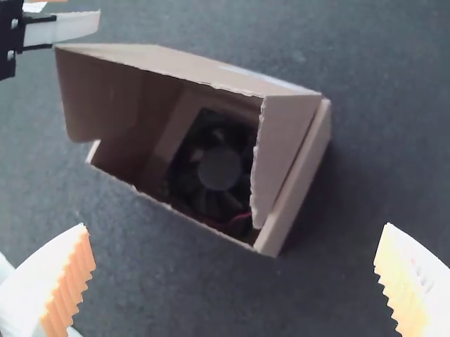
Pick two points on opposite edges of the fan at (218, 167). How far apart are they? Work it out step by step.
True span: about 9.5 cm
Opposite edges: (198, 215), (239, 122)
Span in the image = sqrt((239 - 198)^2 + (215 - 122)^2) = 102 px
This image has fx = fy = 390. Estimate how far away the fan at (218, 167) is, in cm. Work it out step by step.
Distance = focal length * true span / span in the image = 390 * 9.5 / 102 = 36.3 cm
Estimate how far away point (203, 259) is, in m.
0.367
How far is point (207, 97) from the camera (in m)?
0.407
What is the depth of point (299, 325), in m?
0.328
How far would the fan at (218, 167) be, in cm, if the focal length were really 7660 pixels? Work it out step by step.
Distance = focal length * true span / span in the image = 7660 * 9.5 / 102 = 713.4 cm
